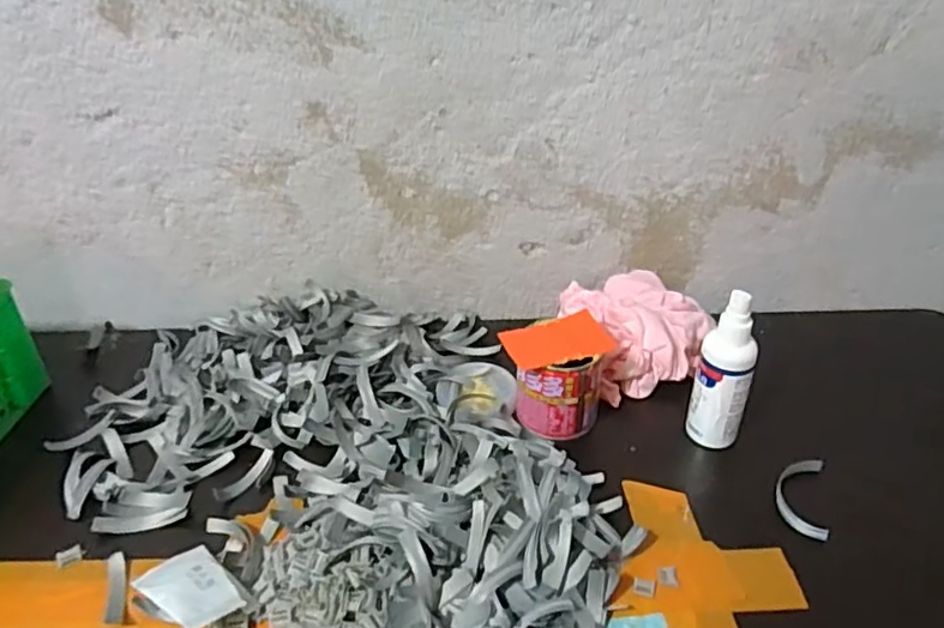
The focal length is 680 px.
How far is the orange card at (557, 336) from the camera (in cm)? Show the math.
Edge pixels: (507, 355), (606, 329)
Real span ≈ 7.8 cm
Span in pixels = sqrt((606 - 507)^2 + (355 - 329)^2) = 102 px
Distance from the camera = focal length * real span / span in pixels = 680 * 7.8 / 102 = 52.0 cm
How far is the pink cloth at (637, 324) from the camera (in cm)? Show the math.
Edge pixels: (573, 281), (635, 399)
Real span ≈ 11.9 cm
Span in pixels = sqrt((635 - 573)^2 + (399 - 281)^2) = 133 px
Distance from the camera = focal length * real span / span in pixels = 680 * 11.9 / 133 = 60.8 cm
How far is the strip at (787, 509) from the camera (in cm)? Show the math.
Edge pixels: (809, 459), (815, 541)
Real span ≈ 5.9 cm
Span in pixels = sqrt((815 - 809)^2 + (541 - 459)^2) = 82 px
Distance from the camera = focal length * real span / span in pixels = 680 * 5.9 / 82 = 48.9 cm
